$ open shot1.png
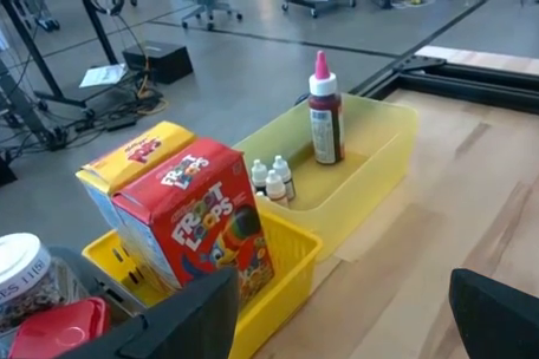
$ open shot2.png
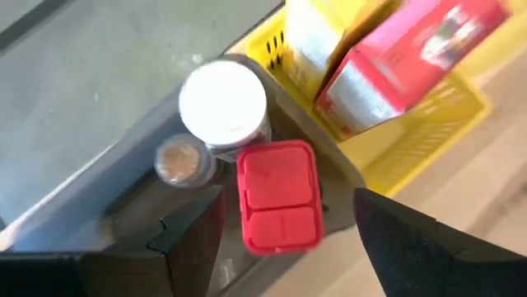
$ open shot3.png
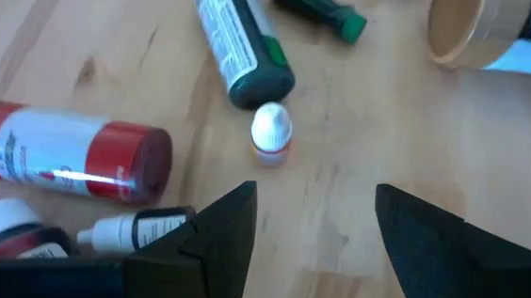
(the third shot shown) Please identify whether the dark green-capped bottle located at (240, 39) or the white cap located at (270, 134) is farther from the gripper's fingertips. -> dark green-capped bottle
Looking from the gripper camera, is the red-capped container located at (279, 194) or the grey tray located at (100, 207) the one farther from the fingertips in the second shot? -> grey tray
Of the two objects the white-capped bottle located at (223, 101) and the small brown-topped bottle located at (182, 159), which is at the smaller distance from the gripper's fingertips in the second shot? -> white-capped bottle
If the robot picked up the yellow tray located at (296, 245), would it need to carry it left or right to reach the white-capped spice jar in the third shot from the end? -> left
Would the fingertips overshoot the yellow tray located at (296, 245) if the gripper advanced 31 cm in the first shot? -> yes
